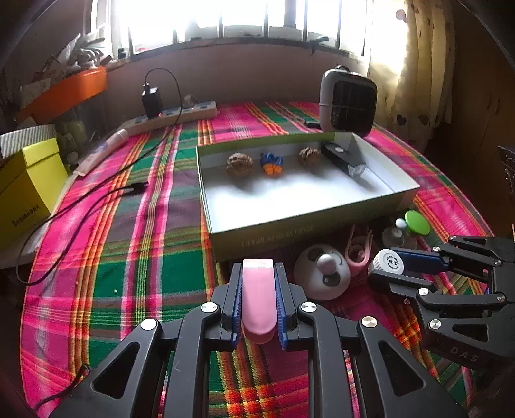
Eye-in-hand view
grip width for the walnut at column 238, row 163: 30 mm.
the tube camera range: 314 mm.
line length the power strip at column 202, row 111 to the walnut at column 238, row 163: 273 mm.
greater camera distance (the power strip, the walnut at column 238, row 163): The power strip.
